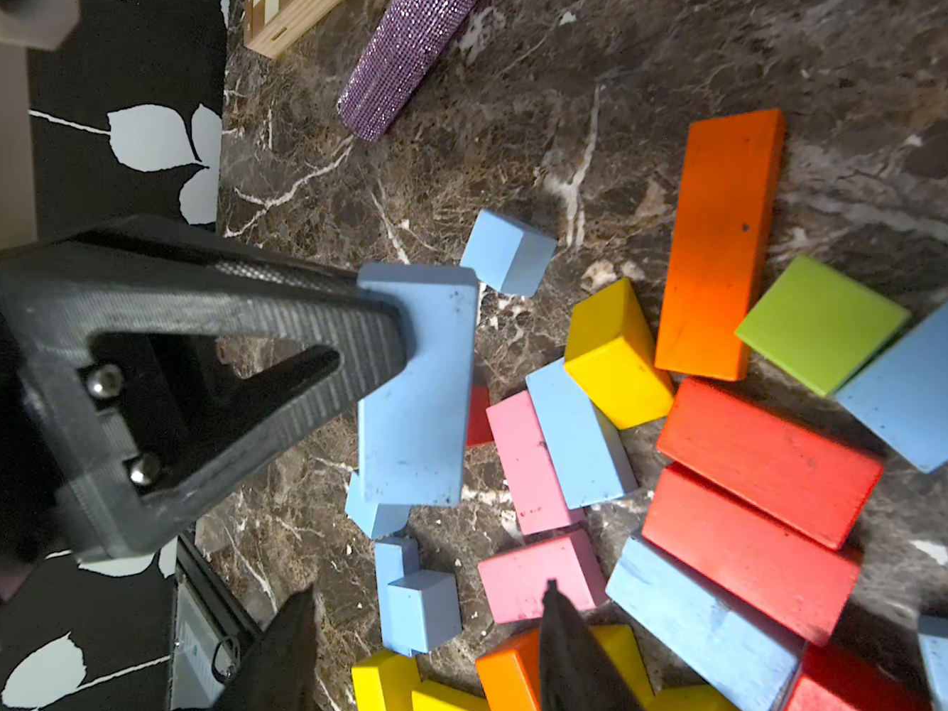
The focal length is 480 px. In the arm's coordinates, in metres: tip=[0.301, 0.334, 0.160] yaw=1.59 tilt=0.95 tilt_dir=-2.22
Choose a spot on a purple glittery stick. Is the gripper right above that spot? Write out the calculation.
Purple glittery stick: at (434, 5)
Where the gripper would land: (680, 493)
Error right in the picture ≈ -0.113 m
Error up in the picture ≈ 0.231 m
Picture right, in the arm's axes = (cos(yaw), sin(yaw)) = (cos(1.59), sin(1.59)) = (-0.019, 1.000)
Picture up, in the arm's axes = (-sin(yaw), cos(yaw)) = (-1.000, -0.019)
Move = error right * picture right + error up * picture up = -0.113 * (-0.019, 1.000) + 0.231 * (-1.000, -0.019) = (-0.229, -0.117) m
New position = tip + move = (0.301, 0.334) + (-0.229, -0.117) = (0.072, 0.217) m
Length of the move = sqrt((-0.229)^2 + (-0.117)^2) = 0.257 m
Lined up (within 0.02 m)? 0.257 >= 0.02, so no
